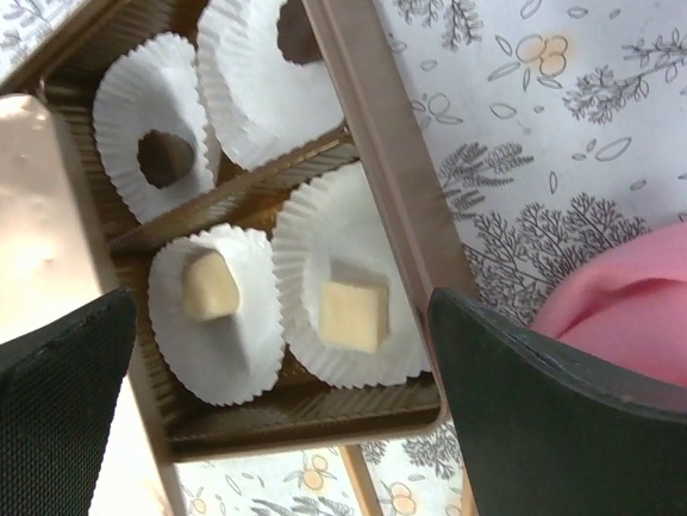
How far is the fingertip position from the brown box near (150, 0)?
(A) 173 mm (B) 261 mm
(A) 173 mm
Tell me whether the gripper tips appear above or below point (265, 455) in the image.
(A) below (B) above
(B) above
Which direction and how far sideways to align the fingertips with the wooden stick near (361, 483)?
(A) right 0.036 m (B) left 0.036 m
(A) right 0.036 m
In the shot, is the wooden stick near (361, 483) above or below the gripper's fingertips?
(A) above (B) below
(B) below
